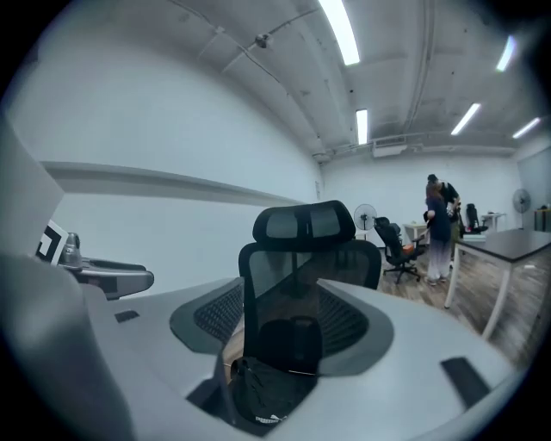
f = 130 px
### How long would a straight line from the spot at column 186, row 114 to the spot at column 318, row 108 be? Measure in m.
2.397

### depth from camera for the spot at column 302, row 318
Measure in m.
0.387

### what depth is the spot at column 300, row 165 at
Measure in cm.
272.2

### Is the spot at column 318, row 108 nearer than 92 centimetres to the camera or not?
no

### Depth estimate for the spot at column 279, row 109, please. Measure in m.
1.929

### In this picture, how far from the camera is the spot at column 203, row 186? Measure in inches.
42.9

